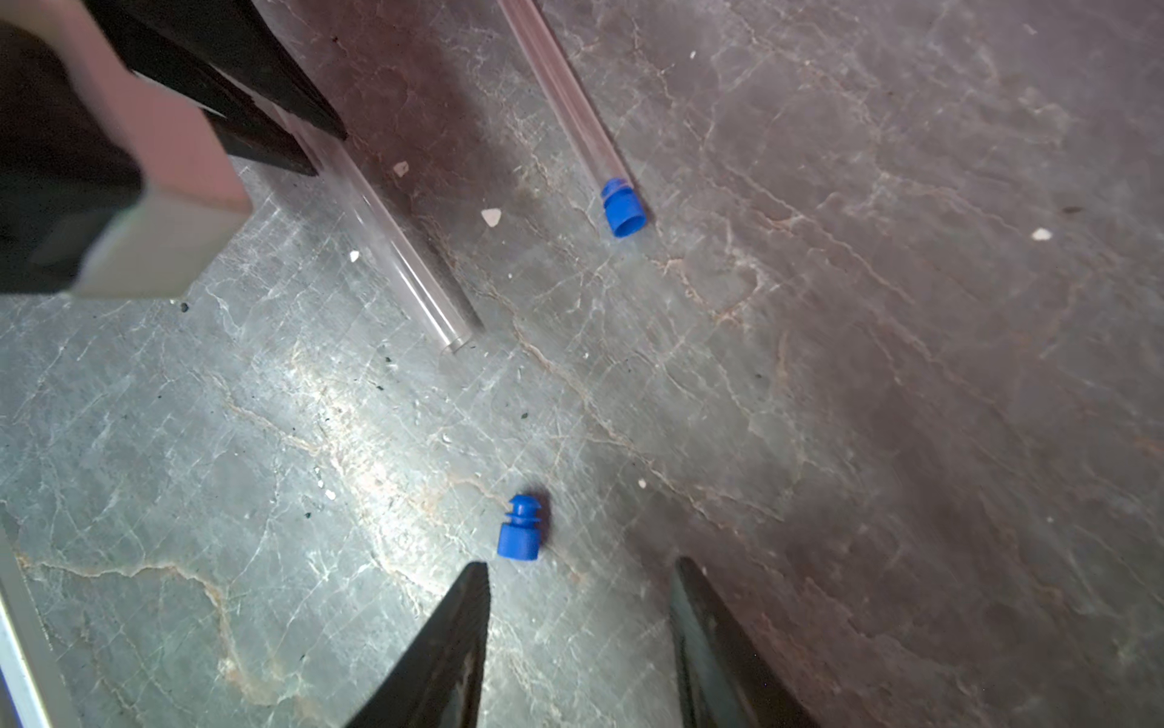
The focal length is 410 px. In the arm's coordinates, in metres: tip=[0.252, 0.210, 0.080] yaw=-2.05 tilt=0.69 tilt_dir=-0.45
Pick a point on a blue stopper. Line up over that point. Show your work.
Blue stopper: pixel (519, 542)
Going straight down, the gripper lands at: (583, 536)
Offset right in the picture ≈ -0.023 m
Offset up in the picture ≈ 0.001 m
Picture right, in the arm's axes = (cos(yaw), sin(yaw)) = (cos(-2.05), sin(-2.05)) = (-0.461, -0.887)
Picture up, in the arm's axes = (-sin(yaw), cos(yaw)) = (0.887, -0.461)
Move = offset right × picture right + offset up × picture up = -0.023 × (-0.461, -0.887) + 0.001 × (0.887, -0.461) = (0.011, 0.020) m
Target = tip + move = (0.252, 0.210) + (0.011, 0.020) = (0.263, 0.230) m
Distance to move = √(0.011² + 0.020²) = 0.023 m
Lined up before moving (within 0.02 m)? 0.023 ≥ 0.02, so no
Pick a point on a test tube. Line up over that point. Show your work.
Test tube: pixel (579, 122)
Going straight down, the gripper lands at: (583, 536)
Offset right in the picture ≈ -0.001 m
Offset up in the picture ≈ 0.169 m
Picture right, in the arm's axes = (cos(yaw), sin(yaw)) = (cos(-2.05), sin(-2.05)) = (-0.461, -0.887)
Picture up, in the arm's axes = (-sin(yaw), cos(yaw)) = (0.887, -0.461)
Move = offset right × picture right + offset up × picture up = -0.001 × (-0.461, -0.887) + 0.169 × (0.887, -0.461) = (0.150, -0.077) m
Target = tip + move = (0.252, 0.210) + (0.150, -0.077) = (0.402, 0.133) m
Distance to move = √(0.150² + (-0.077)²) = 0.169 m
Lined up before moving (within 0.02 m)? 0.169 ≥ 0.02, so no
